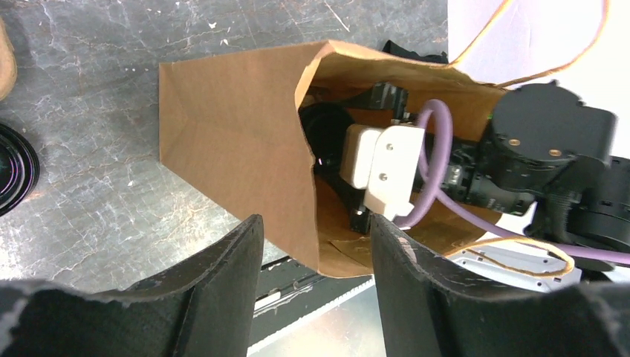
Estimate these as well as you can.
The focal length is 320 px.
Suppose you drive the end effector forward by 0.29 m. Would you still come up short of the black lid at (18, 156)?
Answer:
No
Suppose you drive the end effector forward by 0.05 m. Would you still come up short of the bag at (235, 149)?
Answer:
Yes
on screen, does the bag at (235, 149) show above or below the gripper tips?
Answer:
Above
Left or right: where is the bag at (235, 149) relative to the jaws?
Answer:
left
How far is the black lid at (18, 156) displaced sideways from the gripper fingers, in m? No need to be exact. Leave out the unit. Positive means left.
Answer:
0.27
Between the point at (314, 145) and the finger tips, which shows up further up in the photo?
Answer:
The point at (314, 145)
